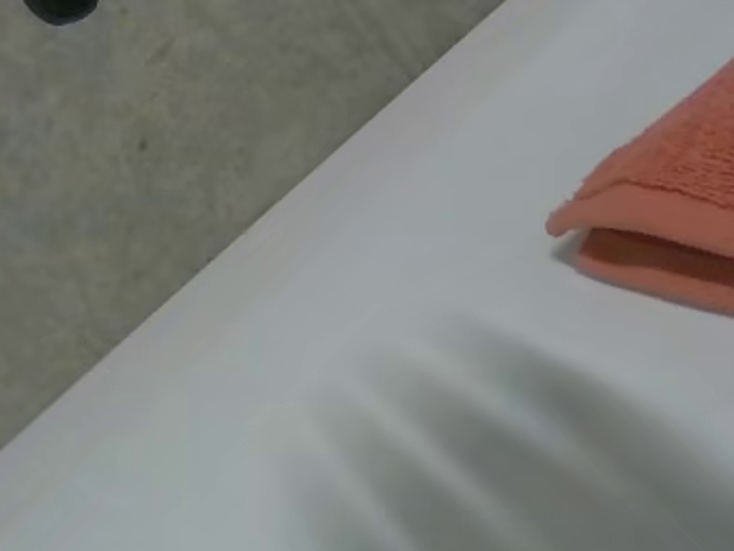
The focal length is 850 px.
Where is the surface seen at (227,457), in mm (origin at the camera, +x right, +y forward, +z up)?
(-60, 372, -78)

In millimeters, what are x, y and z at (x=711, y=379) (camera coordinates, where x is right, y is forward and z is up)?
(91, 222, -27)

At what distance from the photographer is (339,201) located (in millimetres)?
559

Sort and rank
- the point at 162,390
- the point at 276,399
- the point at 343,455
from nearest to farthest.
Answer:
1. the point at 343,455
2. the point at 276,399
3. the point at 162,390

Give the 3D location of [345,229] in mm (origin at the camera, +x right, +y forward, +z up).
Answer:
(-13, 505, 28)

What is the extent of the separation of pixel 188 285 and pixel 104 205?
3.36 inches

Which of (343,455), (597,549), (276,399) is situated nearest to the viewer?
(597,549)

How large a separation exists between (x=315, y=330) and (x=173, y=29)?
312 mm

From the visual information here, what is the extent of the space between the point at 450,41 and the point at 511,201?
0.343 m

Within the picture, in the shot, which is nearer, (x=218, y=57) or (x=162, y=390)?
(x=162, y=390)

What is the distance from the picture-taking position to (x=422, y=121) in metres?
0.575

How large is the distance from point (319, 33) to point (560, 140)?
1.013 feet

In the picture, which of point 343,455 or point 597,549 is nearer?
point 597,549

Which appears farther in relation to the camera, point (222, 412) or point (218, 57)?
point (218, 57)

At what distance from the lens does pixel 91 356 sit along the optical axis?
2.097 ft

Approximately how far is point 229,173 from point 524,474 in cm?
45.6

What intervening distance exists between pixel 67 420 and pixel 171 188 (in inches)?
7.14

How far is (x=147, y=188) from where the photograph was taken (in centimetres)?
63.1

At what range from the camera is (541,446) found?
0.245m

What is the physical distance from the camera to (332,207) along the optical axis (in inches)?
21.91

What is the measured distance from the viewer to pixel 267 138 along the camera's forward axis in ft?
2.149

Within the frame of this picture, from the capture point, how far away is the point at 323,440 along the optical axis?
0.328 m

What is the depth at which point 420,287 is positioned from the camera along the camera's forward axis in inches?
14.84
